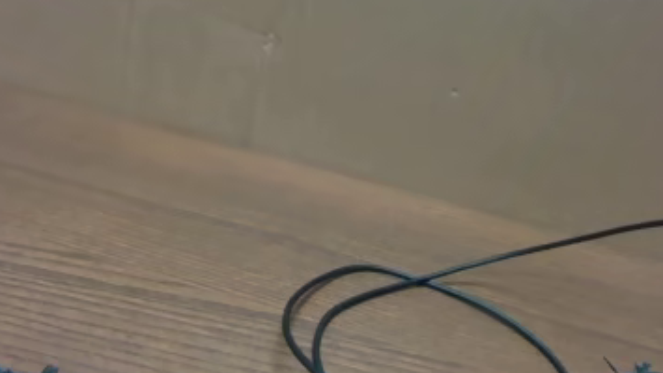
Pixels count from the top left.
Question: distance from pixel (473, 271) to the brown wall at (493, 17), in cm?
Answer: roughly 23.9 cm

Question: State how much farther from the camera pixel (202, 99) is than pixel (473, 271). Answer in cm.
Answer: My estimate is 12.9 cm.

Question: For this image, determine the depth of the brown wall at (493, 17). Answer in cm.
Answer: Around 56.8 cm.

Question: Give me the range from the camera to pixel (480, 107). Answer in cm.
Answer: It's roughly 59.8 cm from the lens.

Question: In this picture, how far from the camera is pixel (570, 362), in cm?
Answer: Close to 43.0 cm.

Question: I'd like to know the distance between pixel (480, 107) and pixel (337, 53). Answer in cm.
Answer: Close to 15.2 cm.

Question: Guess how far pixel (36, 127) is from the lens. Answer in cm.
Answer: Approximately 59.6 cm.

